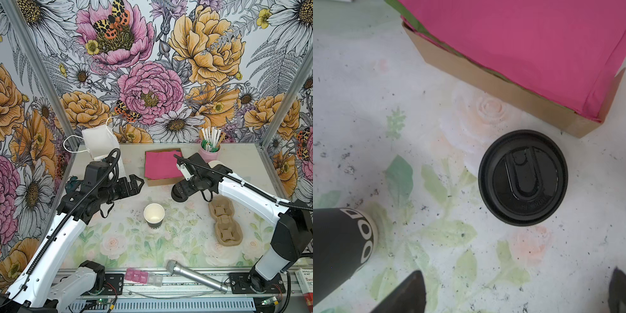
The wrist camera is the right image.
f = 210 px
shallower of the round black lid seen at (523, 177) and the surface at (433, 286) = round black lid seen at (523, 177)
shallower of the surface at (469, 190) and the surface at (504, 210) = surface at (504, 210)
the surface at (592, 152) distance to camera (m) = 0.230
line length the surface at (523, 14) to the surface at (433, 286) (m) = 0.289
depth to the surface at (510, 265) (m) = 0.236
the surface at (475, 208) depth value (m) = 0.249
the surface at (523, 14) z distance from camera (m) = 0.215
